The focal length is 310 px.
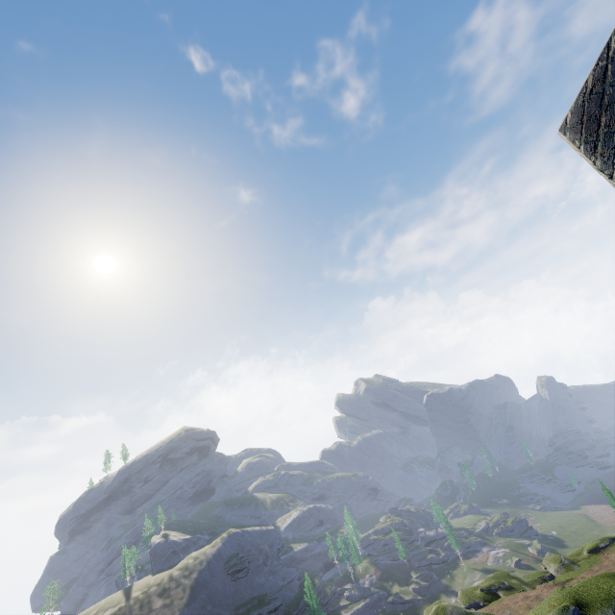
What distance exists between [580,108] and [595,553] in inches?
2960

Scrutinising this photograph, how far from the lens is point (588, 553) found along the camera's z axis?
162 feet

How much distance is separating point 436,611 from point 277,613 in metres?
71.0

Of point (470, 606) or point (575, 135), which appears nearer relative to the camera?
point (575, 135)

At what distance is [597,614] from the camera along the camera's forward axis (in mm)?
23750

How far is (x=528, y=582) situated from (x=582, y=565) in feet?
31.2

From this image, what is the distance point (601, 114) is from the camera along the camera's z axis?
339cm

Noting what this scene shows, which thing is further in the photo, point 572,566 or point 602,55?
point 572,566

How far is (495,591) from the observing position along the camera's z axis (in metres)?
44.8

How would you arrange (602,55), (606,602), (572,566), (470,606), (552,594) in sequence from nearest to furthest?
(602,55) < (606,602) < (552,594) < (470,606) < (572,566)

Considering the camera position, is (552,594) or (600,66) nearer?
(600,66)

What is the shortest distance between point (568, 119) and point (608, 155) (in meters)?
0.65

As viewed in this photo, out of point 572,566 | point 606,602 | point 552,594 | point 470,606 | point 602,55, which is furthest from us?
point 572,566

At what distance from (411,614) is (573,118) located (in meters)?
113

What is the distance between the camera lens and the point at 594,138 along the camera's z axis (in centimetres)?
347

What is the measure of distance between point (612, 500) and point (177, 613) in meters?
111

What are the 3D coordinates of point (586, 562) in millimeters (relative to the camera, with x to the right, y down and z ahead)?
(43348, 39618, 47750)

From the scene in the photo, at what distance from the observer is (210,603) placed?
79500 millimetres

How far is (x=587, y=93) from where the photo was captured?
347 cm

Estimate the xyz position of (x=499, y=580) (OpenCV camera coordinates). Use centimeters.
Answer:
(2878, 4104, 4616)

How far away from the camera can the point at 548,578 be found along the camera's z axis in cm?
4688

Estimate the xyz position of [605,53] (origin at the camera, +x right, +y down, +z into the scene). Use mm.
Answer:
(3197, -2723, 3295)

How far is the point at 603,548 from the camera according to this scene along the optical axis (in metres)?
49.5
